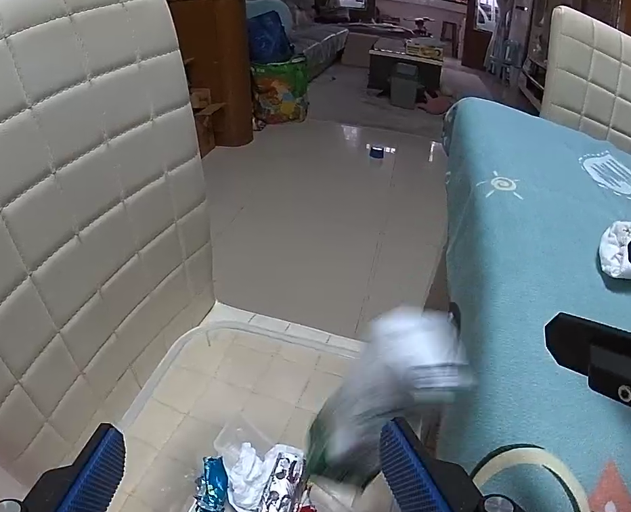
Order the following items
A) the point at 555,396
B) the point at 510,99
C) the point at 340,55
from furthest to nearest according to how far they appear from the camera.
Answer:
the point at 340,55 → the point at 510,99 → the point at 555,396

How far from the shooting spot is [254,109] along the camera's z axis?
7.933ft

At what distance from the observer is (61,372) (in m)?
0.322

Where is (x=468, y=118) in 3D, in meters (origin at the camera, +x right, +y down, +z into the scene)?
(0.199, -0.179, 0.491)

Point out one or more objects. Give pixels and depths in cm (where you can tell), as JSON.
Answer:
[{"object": "green-and-white milk carton", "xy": [388, 385]}, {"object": "foil blister pack", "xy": [283, 486], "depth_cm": 36.4}, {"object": "clear plastic bin", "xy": [178, 371]}]

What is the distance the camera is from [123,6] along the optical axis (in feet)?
1.026

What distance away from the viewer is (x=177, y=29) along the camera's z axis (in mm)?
1846

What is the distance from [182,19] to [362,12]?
13.417 feet

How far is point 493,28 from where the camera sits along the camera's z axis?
4580 mm

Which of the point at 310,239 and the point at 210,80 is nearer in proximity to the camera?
the point at 310,239

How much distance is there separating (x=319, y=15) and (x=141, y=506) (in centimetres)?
572.0

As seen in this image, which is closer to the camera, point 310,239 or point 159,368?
point 159,368

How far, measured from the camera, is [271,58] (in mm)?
2374

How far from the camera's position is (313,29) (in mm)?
3891

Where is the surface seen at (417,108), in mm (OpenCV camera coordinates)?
(796, -1134, 2986)

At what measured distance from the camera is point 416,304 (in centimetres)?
130.5

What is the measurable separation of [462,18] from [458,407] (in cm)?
605.5

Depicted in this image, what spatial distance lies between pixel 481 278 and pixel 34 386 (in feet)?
1.185
